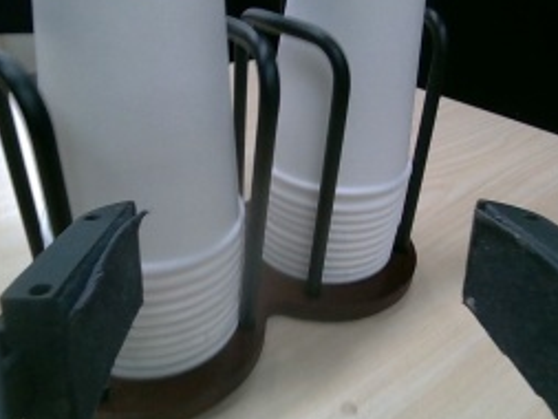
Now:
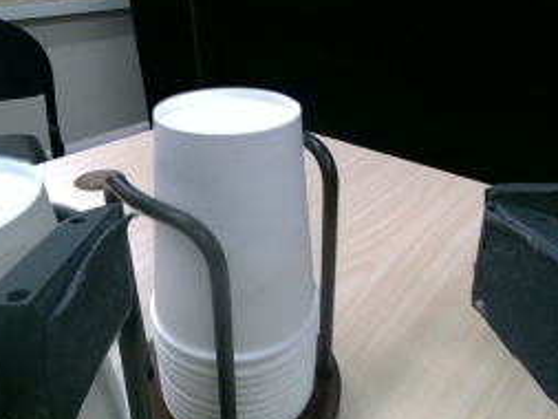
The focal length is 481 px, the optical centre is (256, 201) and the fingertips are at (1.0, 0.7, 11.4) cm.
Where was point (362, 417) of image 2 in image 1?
[433, 292]
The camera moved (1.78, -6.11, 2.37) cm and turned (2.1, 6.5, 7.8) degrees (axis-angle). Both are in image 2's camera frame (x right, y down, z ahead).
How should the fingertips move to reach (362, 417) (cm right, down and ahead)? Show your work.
Same point in image 1: (433, 292)
Lens distortion: small
With the camera's turn undone = (433, 292) rotated by (-2.1, -6.5, -7.8) degrees = (386, 286)
Disparity in y = 286 - 417 = -131 px
Pixels from centre = 286 - 201 = 85 px
Depth = (focal length · move down - pixels from centre · move ahead) / disparity = (481 · (-6.11) - 85 · 2.37) / (-131) = (-2938.91 - 201.45) / (-131) = -3140.36 / (-131) = 24.0 cm
Right of the camera = (x - centre x) · depth / focal length = (362 - 256) · 24.0 / 481 = 5.3 cm
Down from the camera = (y - centre y) · depth / focal length = (417 - 201) · 24.0 / 481 = 10.8 cm
From the fingertips = (right, down, depth) - fingertips = (5.3, 10.8, 24.0) - (1.0, 0.7, 11.4) = (4.3, 10.1, 12.6) cm
Between the fingers? no
